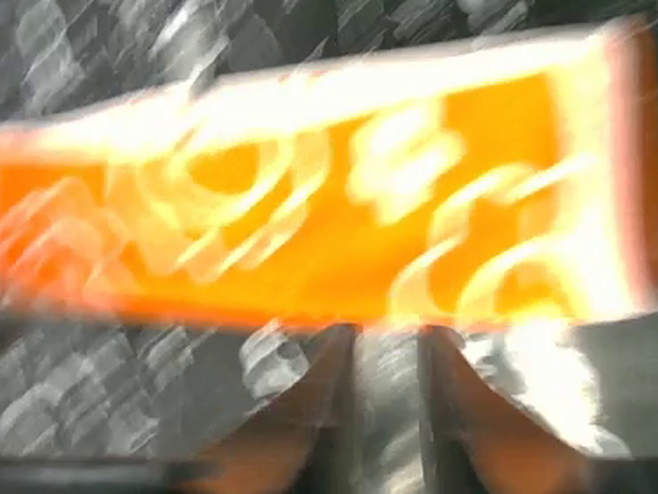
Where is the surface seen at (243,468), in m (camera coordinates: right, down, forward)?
(-0.009, 0.024, 0.075)

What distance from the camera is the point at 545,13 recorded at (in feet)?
0.915

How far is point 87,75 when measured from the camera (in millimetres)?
451

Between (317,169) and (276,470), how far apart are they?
288mm

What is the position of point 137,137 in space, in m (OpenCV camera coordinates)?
(-0.115, -0.066, 0.430)

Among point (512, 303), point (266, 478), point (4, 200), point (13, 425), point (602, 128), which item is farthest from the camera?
point (13, 425)

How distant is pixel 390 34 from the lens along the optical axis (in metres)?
0.322

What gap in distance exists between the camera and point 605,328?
11.46 inches

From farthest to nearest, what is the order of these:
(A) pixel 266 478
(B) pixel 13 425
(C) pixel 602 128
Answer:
(B) pixel 13 425
(C) pixel 602 128
(A) pixel 266 478

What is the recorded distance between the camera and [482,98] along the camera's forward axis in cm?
29.8

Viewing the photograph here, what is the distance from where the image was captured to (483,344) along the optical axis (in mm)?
327

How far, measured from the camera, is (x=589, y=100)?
0.899 ft

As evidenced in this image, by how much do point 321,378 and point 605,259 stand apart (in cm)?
20.7

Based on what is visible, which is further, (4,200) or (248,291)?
(4,200)

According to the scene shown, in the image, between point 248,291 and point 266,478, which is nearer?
point 266,478

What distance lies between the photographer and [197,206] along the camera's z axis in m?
0.412

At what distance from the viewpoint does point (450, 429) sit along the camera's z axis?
3.45 inches

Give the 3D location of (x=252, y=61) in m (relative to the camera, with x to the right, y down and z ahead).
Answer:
(-0.040, -0.098, 0.373)

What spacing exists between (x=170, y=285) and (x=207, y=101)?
0.375 ft

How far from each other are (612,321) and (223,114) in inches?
9.08

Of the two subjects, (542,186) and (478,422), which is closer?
(478,422)

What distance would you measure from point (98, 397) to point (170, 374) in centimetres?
8.6

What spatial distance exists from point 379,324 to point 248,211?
0.098 meters
